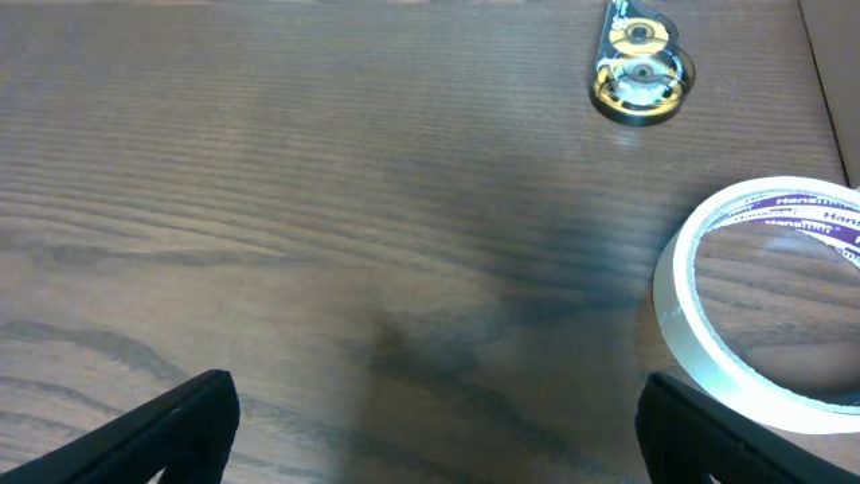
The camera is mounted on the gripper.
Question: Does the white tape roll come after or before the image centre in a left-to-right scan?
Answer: after

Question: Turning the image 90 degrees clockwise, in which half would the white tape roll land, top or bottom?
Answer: bottom

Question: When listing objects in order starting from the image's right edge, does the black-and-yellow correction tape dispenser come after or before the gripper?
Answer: before

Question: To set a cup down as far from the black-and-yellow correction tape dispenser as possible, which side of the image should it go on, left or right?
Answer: left

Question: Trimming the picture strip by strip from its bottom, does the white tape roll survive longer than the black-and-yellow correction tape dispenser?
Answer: no

